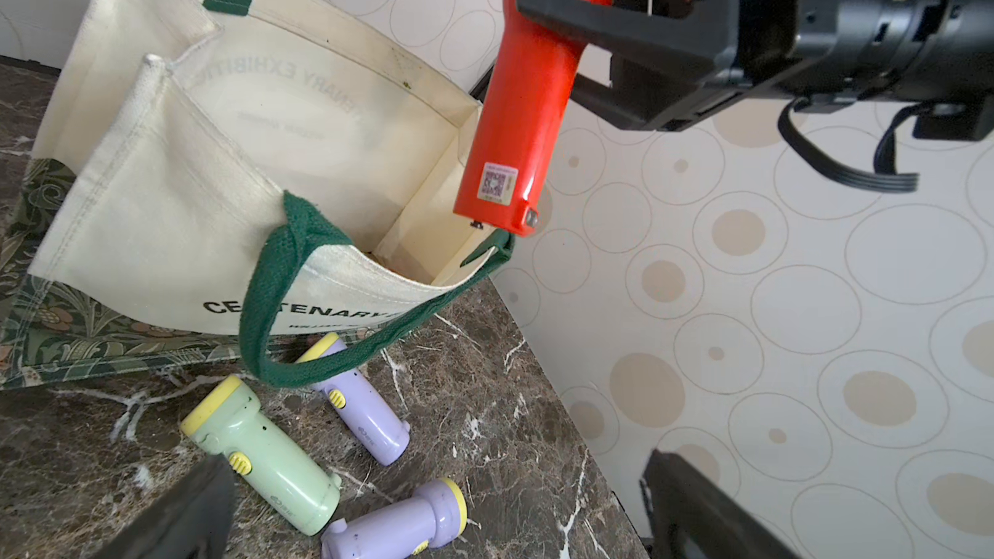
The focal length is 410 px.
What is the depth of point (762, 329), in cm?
54.0
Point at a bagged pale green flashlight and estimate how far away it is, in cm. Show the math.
Location: (228, 424)
Edges: (204, 399), (330, 517)
Apparent size = sqrt((330 - 204)^2 + (517 - 399)^2) = 173 px
Physical size ≈ 11.8 cm
Distance from the camera = focal length * physical size / apparent size = 410 * 11.8 / 173 = 28.0 cm
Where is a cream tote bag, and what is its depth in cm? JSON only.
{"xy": [236, 214], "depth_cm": 18.3}
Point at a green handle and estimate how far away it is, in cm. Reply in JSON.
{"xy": [305, 232], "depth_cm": 17.3}
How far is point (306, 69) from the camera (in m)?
0.355
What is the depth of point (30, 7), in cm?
37.7
